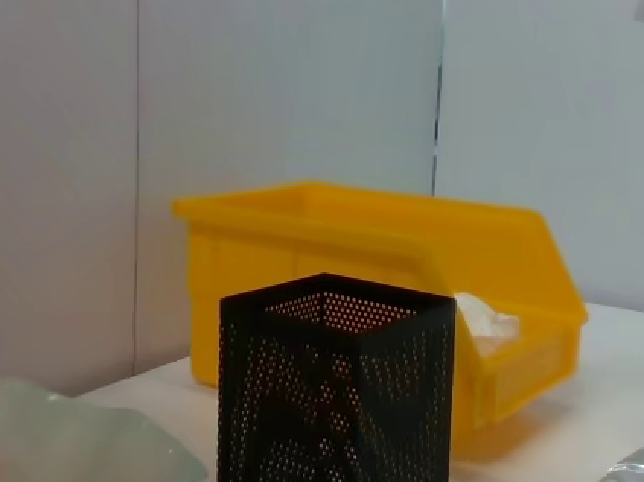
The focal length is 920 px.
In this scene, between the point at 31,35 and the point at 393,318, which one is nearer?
the point at 393,318

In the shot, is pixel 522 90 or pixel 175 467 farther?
pixel 522 90

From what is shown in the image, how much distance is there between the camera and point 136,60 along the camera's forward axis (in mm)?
582

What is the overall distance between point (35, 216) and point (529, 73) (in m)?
0.498

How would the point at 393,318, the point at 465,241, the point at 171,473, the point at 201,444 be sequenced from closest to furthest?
1. the point at 171,473
2. the point at 393,318
3. the point at 201,444
4. the point at 465,241

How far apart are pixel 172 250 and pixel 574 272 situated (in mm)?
406

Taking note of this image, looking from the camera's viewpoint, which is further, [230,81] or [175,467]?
[230,81]

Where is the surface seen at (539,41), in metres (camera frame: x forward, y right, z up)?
(0.845, 0.199, 0.183)

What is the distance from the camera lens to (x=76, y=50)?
542 mm

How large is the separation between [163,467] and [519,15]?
0.618 metres

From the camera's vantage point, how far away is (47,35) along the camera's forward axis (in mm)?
524

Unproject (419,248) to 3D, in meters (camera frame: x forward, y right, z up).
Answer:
(0.466, 0.049, -0.004)

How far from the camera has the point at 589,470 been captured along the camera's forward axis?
0.497 meters

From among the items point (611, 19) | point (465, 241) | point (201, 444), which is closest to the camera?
point (201, 444)

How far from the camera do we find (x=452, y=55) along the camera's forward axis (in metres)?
0.889

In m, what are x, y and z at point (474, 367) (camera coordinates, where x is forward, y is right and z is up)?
(0.456, 0.074, -0.061)

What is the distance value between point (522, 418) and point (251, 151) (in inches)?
10.82

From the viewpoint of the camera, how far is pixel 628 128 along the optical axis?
82.0cm

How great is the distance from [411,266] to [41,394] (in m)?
0.187

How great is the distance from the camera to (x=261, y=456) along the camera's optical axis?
14.74 inches

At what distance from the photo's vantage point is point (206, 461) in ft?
1.601

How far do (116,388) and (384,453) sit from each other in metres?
0.272

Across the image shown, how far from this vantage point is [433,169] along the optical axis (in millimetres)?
923
